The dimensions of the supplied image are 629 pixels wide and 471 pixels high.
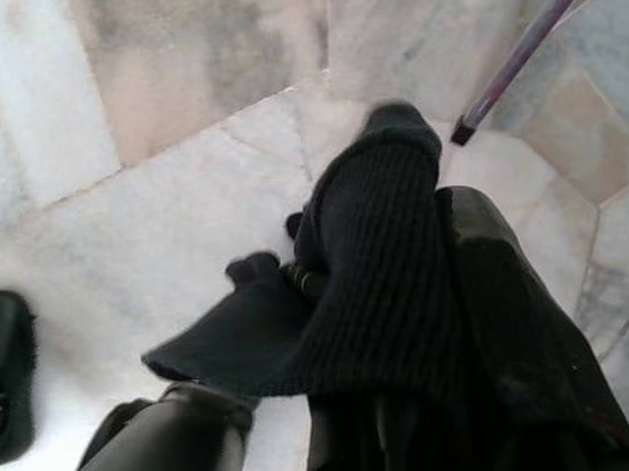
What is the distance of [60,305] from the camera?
2.024ft

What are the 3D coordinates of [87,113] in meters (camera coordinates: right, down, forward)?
(-0.278, -0.150, 0.629)

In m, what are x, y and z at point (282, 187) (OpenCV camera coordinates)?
(-0.040, -0.062, 0.645)

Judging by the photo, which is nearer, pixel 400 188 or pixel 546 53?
pixel 400 188

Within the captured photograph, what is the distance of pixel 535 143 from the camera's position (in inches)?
26.85

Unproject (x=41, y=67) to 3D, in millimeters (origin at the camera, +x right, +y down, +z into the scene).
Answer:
(-331, -206, 628)

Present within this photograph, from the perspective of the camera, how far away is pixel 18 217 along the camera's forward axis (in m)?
0.617

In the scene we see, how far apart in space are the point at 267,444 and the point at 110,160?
399 millimetres

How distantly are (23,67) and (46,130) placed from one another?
0.083m

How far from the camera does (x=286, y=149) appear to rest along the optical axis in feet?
2.126

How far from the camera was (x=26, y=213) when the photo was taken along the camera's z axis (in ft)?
2.028

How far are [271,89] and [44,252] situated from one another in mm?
339

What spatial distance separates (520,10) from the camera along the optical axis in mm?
687

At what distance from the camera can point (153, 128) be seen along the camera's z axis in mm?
635

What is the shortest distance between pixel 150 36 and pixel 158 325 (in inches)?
14.13

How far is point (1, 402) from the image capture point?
56.0 cm

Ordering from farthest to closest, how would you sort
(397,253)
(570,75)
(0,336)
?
(570,75), (0,336), (397,253)

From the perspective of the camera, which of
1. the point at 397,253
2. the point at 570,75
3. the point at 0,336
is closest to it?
the point at 397,253

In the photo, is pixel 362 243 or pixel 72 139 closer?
pixel 362 243

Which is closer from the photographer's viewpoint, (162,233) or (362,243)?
(362,243)

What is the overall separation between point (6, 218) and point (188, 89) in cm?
26.4

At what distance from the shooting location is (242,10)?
0.652 metres

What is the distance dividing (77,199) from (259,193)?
21.9cm
